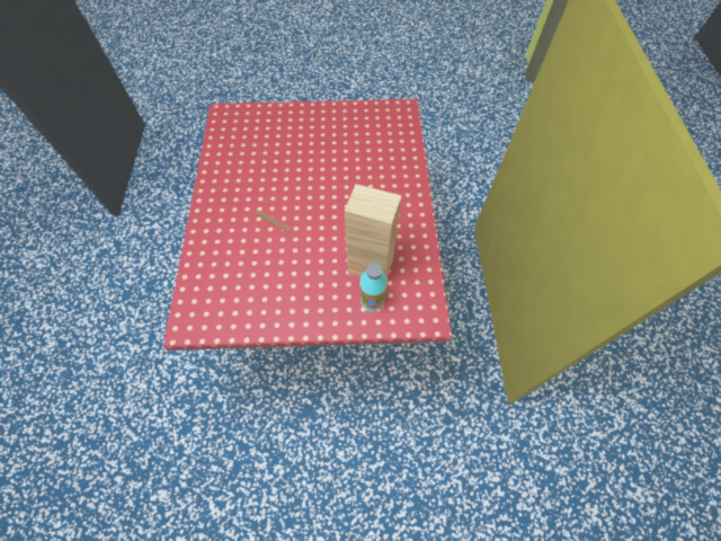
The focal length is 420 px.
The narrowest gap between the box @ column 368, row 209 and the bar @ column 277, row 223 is 17.1 cm.
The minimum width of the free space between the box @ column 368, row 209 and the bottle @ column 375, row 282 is 2.0 cm.
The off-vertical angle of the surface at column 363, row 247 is 0°.
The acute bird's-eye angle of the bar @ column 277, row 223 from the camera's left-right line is 33°.
